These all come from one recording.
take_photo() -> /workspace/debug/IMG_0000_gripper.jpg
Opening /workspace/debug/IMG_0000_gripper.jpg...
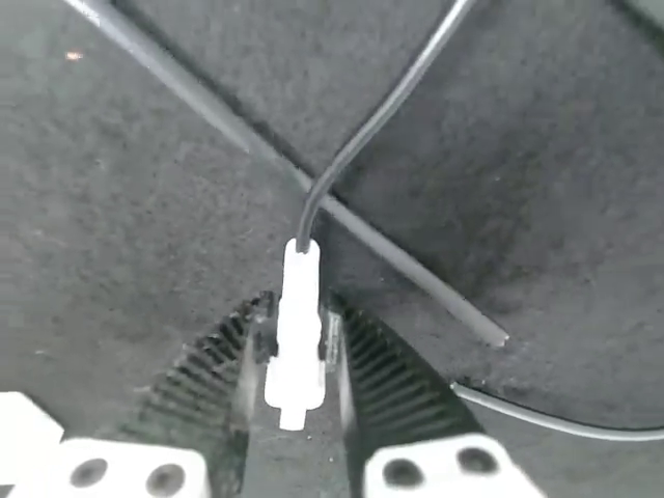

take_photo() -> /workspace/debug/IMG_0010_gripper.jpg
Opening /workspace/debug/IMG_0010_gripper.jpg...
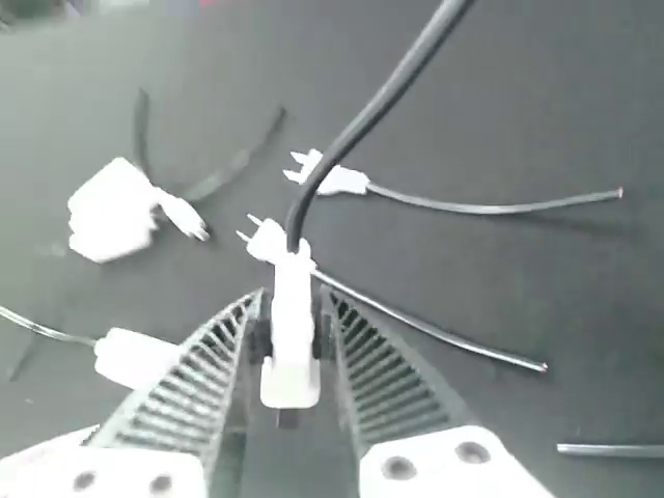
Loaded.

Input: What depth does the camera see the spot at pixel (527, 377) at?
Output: I'd say 21.3 centimetres.
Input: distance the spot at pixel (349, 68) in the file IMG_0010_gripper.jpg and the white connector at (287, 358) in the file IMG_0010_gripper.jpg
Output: Approximately 26.2 centimetres.
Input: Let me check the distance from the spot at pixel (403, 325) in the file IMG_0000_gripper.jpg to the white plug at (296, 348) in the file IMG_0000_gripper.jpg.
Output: Estimated: 3.9 centimetres.
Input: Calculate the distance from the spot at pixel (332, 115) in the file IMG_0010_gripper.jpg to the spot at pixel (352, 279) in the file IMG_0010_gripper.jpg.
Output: Around 12.1 centimetres.
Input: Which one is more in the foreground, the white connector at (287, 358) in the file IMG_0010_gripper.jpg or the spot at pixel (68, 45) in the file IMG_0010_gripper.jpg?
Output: The white connector at (287, 358) in the file IMG_0010_gripper.jpg is the nearer one.
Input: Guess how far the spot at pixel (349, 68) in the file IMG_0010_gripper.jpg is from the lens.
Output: Looks like 33.2 centimetres.
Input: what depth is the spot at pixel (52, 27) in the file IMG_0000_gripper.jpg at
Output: The spot at pixel (52, 27) in the file IMG_0000_gripper.jpg sits about 9.4 centimetres away.
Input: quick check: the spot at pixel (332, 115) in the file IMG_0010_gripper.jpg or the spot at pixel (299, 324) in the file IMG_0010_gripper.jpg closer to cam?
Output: I'd say the spot at pixel (299, 324) in the file IMG_0010_gripper.jpg.
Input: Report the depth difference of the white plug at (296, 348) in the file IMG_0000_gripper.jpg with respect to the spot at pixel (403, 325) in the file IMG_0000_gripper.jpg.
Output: Looks like -2.5 centimetres.
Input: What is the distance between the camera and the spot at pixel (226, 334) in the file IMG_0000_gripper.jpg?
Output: Approximately 11.1 centimetres.
